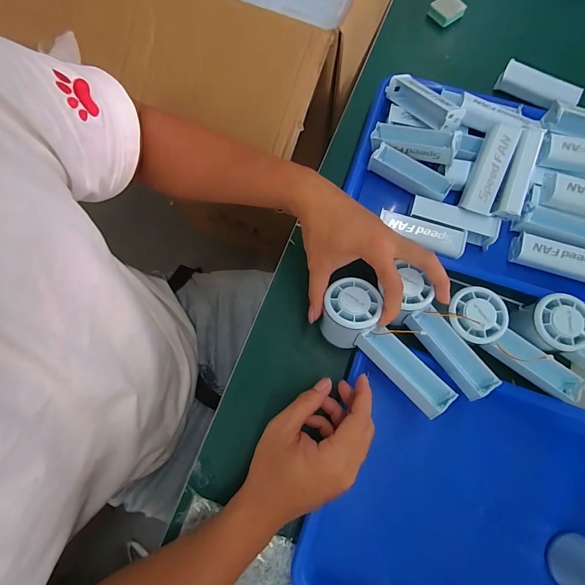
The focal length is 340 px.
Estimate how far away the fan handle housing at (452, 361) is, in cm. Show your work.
Opposite edges: (413, 312), (488, 394)
True size ≈ 10.9 cm
Apparent size = √((488 - 413)² + (394 - 312)²) = 111 px
Depth = focal length · true size / apparent size = 340 · 10.9 / 111 = 33.4 cm
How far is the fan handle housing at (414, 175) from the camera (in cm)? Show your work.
Opposite edges: (371, 154), (446, 196)
True size ≈ 10.7 cm
Apparent size = √((446 - 371)² + (196 - 154)²) = 86 px
Depth = focal length · true size / apparent size = 340 · 10.7 / 86 = 42.3 cm
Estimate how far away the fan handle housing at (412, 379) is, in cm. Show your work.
Opposite edges: (365, 332), (446, 409)
True size ≈ 10.7 cm
Apparent size = √((446 - 365)² + (409 - 332)²) = 112 px
Depth = focal length · true size / apparent size = 340 · 10.7 / 112 = 32.5 cm
